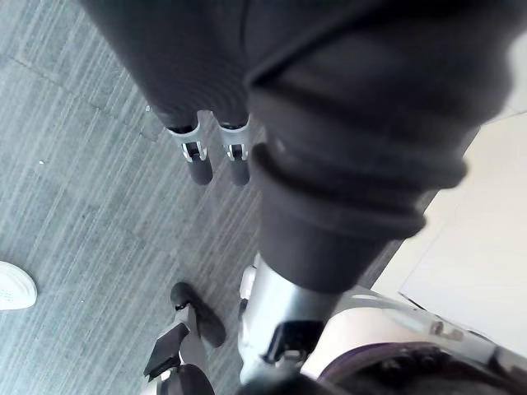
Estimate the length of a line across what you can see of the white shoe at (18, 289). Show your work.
Actual size ≈ 10.1 cm
Edge pixels: (18, 267), (18, 309)
Size in the image = 309 - 267 = 42 px
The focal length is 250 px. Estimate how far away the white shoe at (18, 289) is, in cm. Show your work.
Depth = focal length * actual size / size in the image = 250 * 10.1 / 42 = 60.1 cm
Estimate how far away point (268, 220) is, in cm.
7.6
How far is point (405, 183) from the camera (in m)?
0.06
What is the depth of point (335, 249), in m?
0.07
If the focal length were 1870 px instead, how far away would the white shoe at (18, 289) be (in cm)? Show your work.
Depth = focal length * actual size / size in the image = 1870 * 10.1 / 42 = 449.7 cm
